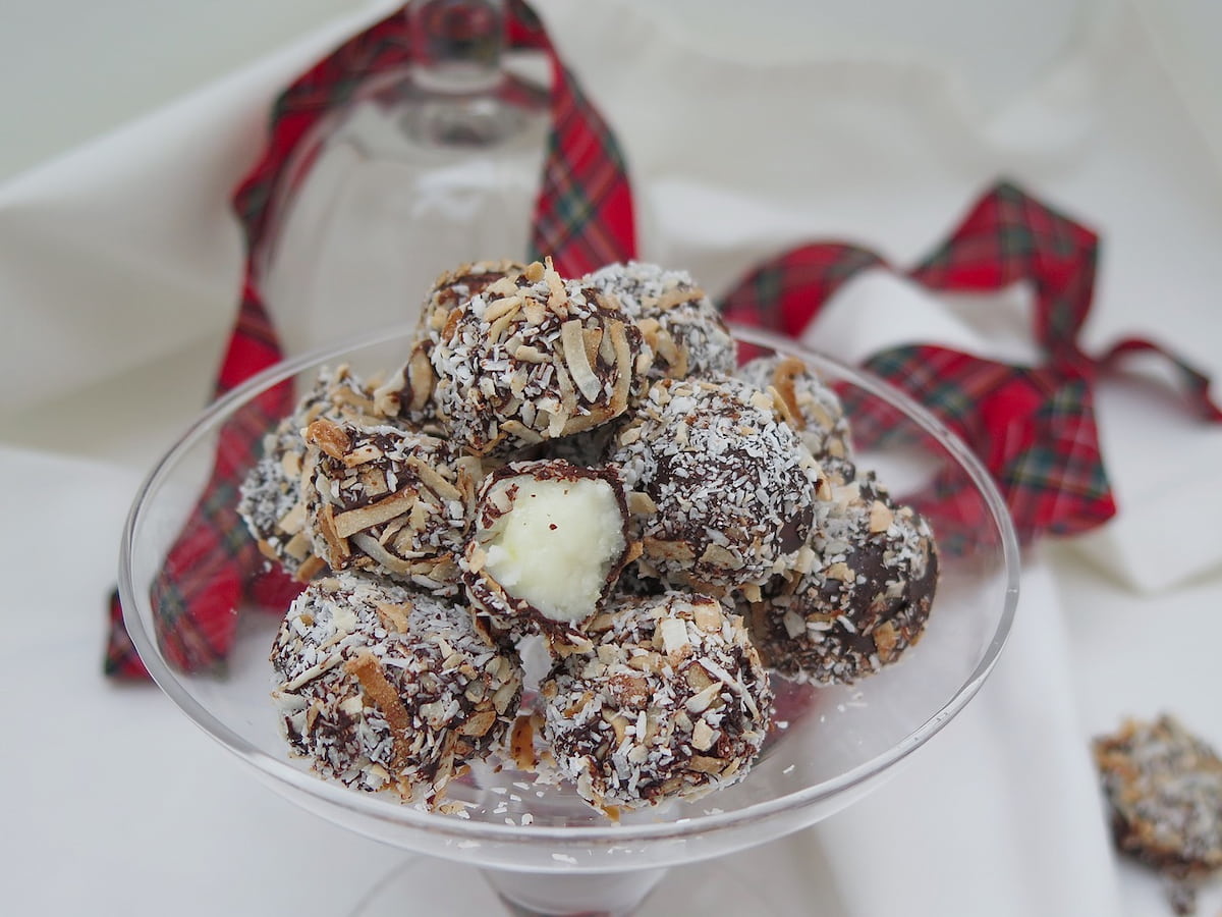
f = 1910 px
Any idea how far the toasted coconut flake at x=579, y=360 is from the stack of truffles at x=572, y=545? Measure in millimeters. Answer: 27
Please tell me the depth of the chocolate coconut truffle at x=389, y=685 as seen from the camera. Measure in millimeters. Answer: 263
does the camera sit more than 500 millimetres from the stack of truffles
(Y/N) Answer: N
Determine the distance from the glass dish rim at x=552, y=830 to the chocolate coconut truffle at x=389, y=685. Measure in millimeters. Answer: 31
